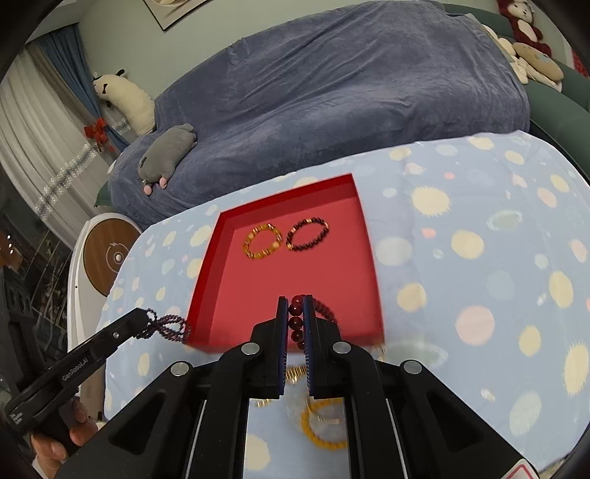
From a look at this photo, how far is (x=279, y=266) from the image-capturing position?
33.4 centimetres

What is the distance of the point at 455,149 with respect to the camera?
1.118ft

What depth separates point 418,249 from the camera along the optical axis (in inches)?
10.26

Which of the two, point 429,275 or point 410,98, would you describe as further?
point 410,98

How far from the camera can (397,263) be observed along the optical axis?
26.2 cm

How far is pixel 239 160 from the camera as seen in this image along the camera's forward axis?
0.886 m

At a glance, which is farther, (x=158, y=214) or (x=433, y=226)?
(x=158, y=214)

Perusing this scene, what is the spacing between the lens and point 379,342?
8.09 inches

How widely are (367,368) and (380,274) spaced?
0.710 feet

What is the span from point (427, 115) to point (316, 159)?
0.479m

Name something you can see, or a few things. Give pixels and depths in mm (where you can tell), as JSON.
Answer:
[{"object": "red box", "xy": [207, 280], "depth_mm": 328}, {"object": "small dark garnet-coloured strand", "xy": [168, 326]}, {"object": "yellow bead bracelet", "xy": [325, 424]}]

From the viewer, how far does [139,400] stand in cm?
4.3

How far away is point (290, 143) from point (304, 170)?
41.4cm

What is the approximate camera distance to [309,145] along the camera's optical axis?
2.640ft

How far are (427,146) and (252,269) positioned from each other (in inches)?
16.18

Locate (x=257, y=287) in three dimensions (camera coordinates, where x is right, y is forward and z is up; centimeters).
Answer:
(-5.7, 32.4, -5.7)

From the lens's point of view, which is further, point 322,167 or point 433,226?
point 322,167

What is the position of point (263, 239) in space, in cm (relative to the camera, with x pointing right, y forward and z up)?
(-5.5, 38.1, 1.4)
